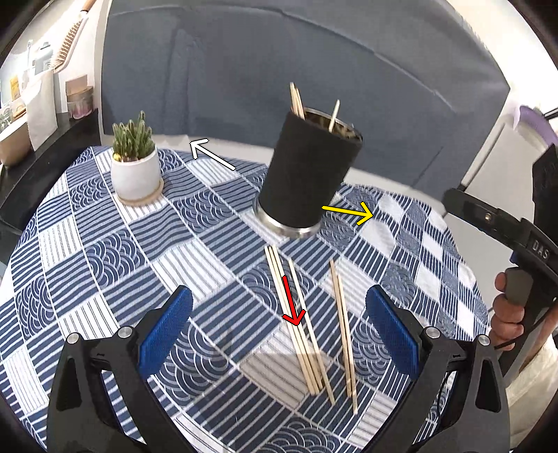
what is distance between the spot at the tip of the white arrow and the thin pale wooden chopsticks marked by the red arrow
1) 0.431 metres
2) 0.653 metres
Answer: 1
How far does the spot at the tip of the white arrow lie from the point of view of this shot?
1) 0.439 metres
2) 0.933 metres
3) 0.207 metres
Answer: 1
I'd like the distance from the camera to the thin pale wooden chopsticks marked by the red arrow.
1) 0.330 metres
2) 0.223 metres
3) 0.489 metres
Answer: 2
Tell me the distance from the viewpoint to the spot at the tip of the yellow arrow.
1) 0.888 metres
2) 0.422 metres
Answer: 2
